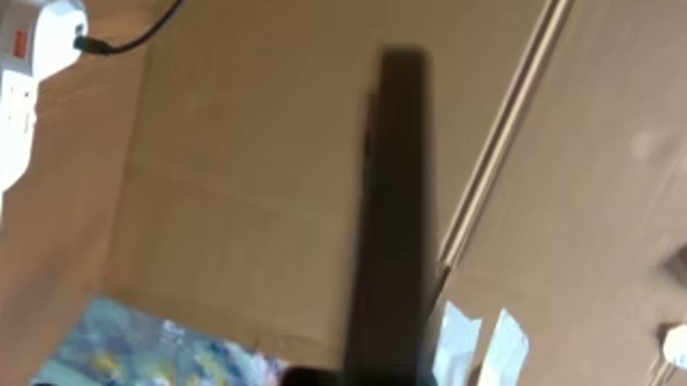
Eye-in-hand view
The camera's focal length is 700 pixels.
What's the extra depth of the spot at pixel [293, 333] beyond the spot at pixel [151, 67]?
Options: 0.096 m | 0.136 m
0.136 m

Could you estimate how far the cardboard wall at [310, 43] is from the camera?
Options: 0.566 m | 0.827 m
0.827 m

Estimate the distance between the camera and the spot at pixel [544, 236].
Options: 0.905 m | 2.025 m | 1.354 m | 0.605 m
0.905 m

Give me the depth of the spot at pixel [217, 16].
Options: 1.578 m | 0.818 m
0.818 m

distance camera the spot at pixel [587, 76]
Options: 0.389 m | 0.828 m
0.828 m

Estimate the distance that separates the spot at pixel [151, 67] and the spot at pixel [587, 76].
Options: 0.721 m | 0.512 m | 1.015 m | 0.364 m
0.512 m

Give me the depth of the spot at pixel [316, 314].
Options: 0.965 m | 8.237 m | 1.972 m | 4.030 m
0.965 m

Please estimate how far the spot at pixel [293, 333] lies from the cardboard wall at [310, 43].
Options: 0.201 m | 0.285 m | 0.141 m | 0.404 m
0.404 m

